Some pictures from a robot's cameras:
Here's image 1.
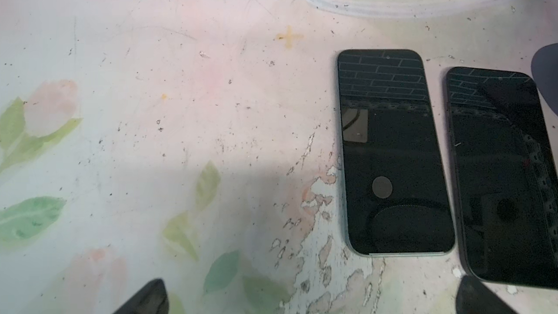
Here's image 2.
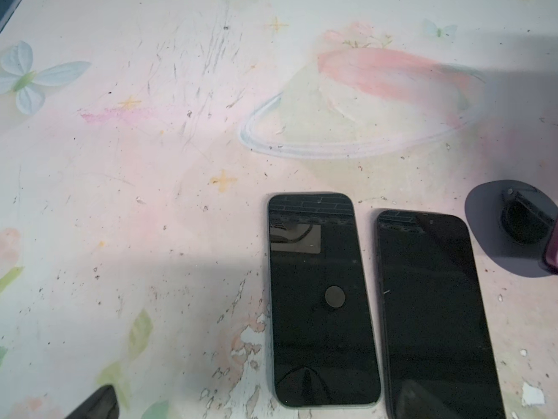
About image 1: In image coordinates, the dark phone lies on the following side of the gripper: right.
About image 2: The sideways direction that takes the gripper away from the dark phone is left.
